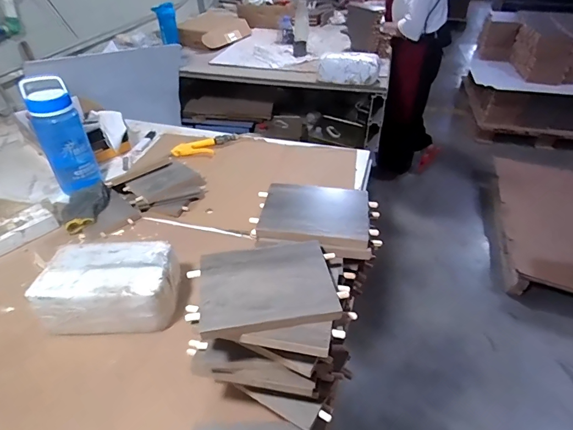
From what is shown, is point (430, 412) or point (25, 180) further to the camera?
point (430, 412)

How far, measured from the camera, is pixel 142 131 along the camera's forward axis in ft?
4.24

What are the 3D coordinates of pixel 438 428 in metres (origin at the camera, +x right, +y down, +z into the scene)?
(0.579, 0.812, 1.430)

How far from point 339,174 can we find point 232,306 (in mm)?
847

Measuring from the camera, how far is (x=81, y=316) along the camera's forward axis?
594 mm

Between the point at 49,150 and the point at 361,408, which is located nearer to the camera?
the point at 49,150

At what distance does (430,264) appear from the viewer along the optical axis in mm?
2026

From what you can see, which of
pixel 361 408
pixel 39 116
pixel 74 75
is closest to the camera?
pixel 39 116

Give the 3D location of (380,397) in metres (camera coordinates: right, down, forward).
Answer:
(0.363, 0.704, 1.445)

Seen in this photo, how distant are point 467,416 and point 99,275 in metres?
1.53

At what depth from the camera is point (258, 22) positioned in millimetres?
2526

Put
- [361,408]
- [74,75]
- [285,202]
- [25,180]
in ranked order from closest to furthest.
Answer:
[285,202], [25,180], [361,408], [74,75]

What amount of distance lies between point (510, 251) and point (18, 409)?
2146mm

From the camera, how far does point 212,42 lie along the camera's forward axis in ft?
6.65

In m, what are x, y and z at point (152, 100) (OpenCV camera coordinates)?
(-0.658, -0.559, 1.837)

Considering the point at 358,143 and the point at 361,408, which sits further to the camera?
the point at 358,143

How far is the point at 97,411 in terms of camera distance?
1.581ft

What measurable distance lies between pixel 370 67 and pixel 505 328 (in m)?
1.35

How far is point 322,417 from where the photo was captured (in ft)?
1.56

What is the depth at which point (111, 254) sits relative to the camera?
639mm

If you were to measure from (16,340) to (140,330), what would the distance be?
0.670 ft

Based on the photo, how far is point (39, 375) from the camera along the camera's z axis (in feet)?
1.80

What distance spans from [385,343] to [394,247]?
573mm
